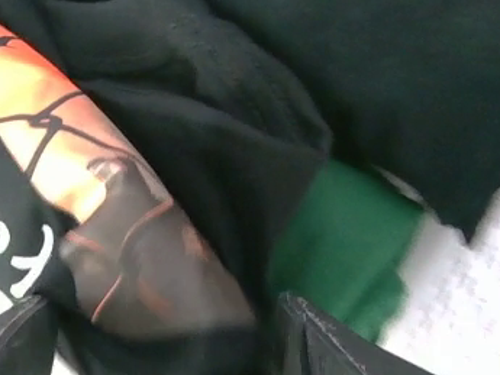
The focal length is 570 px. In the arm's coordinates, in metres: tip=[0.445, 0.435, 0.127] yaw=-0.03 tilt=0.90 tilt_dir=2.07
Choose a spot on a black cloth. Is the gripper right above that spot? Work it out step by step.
Black cloth: pixel (423, 12)
Going straight down, the gripper lands at: (165, 308)
Error right in the image: about 0.055 m
Error up in the image: about 0.074 m
Image right, in the arm's axes = (cos(yaw), sin(yaw)) = (cos(-0.03), sin(-0.03)) = (1.000, -0.030)
Image up, in the arm's axes = (-sin(yaw), cos(yaw)) = (0.030, 1.000)
Move = error right * image right + error up * image up = 0.055 * (1.000, -0.030) + 0.074 * (0.030, 1.000) = (0.057, 0.072) m
Target = tip + move = (0.445, 0.435) + (0.057, 0.072) = (0.502, 0.507) m
Length of the move = sqrt(0.057^2 + 0.072^2) = 0.092 m
Lined up (within 0.02 m)? 0.092 >= 0.02, so no
